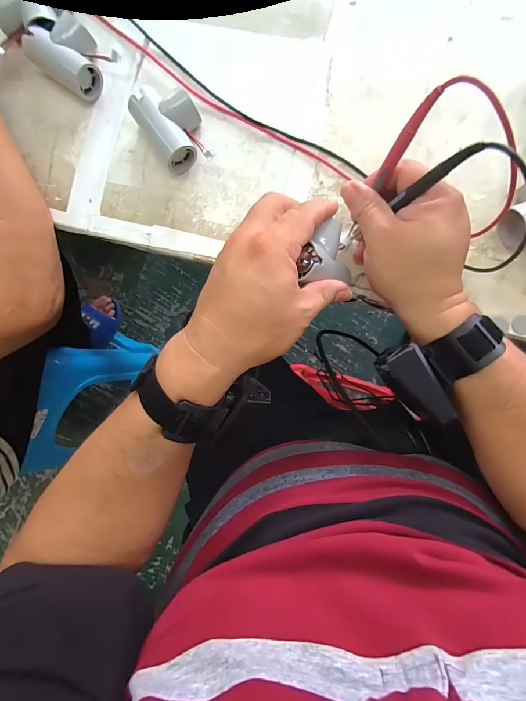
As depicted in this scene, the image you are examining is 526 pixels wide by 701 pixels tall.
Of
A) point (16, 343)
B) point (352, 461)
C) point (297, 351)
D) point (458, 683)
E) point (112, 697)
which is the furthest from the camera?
point (297, 351)

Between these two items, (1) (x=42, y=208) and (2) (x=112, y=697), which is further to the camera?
(1) (x=42, y=208)

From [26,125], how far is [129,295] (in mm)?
795

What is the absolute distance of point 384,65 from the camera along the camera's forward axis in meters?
0.33

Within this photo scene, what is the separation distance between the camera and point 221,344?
226 millimetres

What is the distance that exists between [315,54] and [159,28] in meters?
0.17

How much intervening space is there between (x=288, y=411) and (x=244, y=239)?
0.36 metres

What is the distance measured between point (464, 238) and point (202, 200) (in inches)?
9.64

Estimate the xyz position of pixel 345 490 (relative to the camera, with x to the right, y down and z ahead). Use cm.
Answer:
(6.6, 11.2, 27.0)

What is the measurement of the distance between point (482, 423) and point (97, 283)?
1.21 meters

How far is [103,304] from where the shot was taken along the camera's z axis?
0.97 metres

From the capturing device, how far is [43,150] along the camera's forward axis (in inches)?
14.35

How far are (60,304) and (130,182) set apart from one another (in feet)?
0.49

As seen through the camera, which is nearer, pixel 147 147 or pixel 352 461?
pixel 352 461

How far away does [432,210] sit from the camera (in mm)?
241

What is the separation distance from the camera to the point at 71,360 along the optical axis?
0.78 metres

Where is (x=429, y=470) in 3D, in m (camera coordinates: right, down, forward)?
(0.148, 0.106, 0.299)

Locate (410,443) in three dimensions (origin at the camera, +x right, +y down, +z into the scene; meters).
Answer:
(0.154, 0.098, 0.353)

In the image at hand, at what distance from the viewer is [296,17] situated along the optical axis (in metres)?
0.34

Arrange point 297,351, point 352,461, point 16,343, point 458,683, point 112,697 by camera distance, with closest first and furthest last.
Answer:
point 458,683 < point 112,697 < point 352,461 < point 16,343 < point 297,351

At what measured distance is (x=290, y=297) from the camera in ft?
0.75

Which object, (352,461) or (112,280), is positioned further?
(112,280)

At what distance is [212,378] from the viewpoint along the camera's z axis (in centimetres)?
23.6
